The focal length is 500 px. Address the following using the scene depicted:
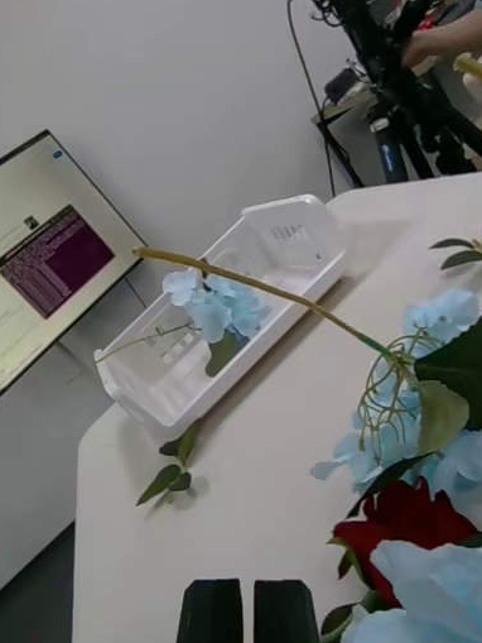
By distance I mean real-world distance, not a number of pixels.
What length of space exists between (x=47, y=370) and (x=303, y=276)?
1810 mm

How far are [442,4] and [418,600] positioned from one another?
7.020 feet

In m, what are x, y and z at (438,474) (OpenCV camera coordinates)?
(0.127, 0.098, 0.313)

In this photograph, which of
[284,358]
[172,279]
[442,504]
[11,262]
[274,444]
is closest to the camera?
[442,504]

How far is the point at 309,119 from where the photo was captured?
2405 mm

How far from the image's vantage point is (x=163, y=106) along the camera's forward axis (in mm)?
2192

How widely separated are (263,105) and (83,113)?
0.80 meters

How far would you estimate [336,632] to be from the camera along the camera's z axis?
26.7 centimetres

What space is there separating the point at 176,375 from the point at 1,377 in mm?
1239

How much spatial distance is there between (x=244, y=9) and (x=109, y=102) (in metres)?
0.72

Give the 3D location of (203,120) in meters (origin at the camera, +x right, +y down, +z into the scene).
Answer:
(-0.166, -0.894, 2.257)

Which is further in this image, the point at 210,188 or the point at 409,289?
the point at 210,188

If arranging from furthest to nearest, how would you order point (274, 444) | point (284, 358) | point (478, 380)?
point (284, 358)
point (274, 444)
point (478, 380)

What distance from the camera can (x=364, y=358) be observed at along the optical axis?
0.51 metres

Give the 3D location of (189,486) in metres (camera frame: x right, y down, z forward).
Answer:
(-0.055, 0.178, 0.524)

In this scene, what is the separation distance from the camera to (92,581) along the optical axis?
535 millimetres

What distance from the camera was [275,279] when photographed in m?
0.84

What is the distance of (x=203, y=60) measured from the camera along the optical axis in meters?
2.20

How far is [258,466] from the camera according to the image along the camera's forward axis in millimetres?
491

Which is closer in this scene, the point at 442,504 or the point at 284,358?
the point at 442,504

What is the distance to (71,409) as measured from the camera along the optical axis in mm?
2347

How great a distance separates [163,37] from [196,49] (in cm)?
14.5
